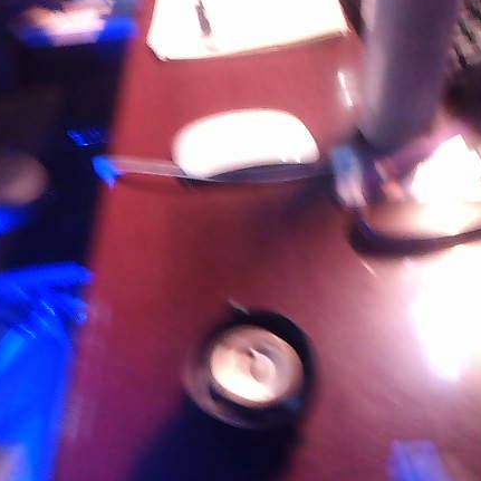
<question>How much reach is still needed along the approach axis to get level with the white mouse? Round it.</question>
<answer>14 inches</answer>
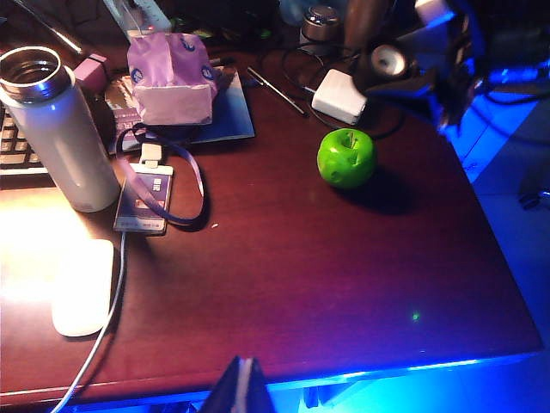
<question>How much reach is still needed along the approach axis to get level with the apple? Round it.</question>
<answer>16 inches</answer>
